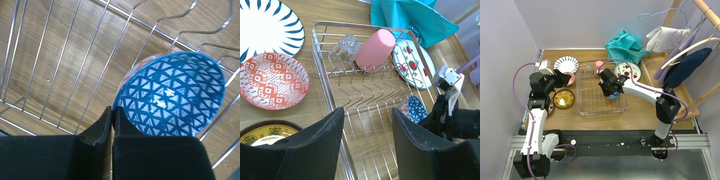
Q: sideways offset the blue-striped white plate @ (264, 26) vs gripper
No need to be exact.
A: Around 255 mm left.
Q: Could you tell me how far to the left or right the pink cup @ (374, 50) is from the fingers? No need to be exact.
A: 5 mm right to line up with the pink cup @ (374, 50).
Q: In this image, how far are the gripper's fingertips from the red-patterned bowl @ (273, 80)? No need to be exact.
A: I'd put it at 289 mm.
Q: Teleop check — nudging the hand 600 mm forward, would it still be short of the blue-striped white plate @ (264, 26)? Return a boolean.
A: false
Q: how much further forward from fingertips to the pink cup @ (374, 50)
No need to be exact.
A: Still 262 mm.
